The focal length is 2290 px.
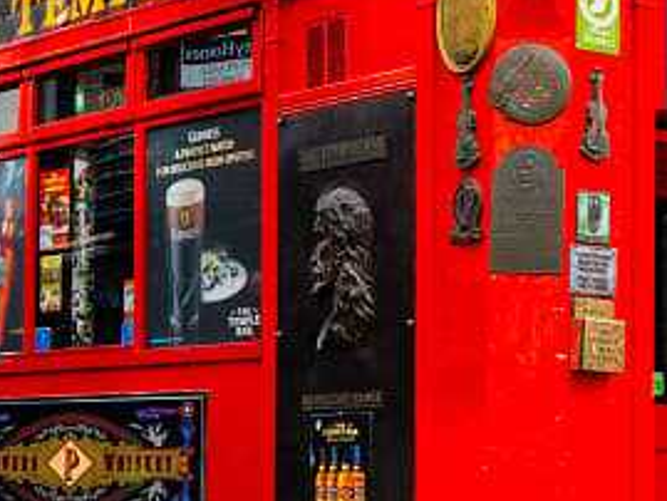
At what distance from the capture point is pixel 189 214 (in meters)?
13.7

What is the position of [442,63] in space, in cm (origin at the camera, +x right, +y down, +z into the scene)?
(55, -95, 1160)

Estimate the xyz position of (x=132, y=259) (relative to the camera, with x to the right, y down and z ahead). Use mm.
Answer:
(-1223, 52, 14275)

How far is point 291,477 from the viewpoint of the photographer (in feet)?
41.1

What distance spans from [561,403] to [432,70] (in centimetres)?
184

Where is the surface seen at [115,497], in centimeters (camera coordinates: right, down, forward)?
(-130, 149, 1407)

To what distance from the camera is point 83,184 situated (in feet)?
48.7

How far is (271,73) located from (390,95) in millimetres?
1207

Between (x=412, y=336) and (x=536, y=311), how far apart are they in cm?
75

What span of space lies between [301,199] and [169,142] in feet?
5.26

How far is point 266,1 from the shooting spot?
42.5 feet

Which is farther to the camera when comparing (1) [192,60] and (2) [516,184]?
(1) [192,60]

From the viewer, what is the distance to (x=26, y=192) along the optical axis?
15.4 m

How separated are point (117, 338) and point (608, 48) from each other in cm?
438

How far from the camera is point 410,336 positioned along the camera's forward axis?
1167 centimetres

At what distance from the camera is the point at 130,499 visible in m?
13.9

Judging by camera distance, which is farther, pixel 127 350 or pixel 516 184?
pixel 127 350

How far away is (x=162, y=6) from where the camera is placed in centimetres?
1395

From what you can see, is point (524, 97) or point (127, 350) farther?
point (127, 350)

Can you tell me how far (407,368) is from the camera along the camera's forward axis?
11.7 meters

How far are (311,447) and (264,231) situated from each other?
1.33m
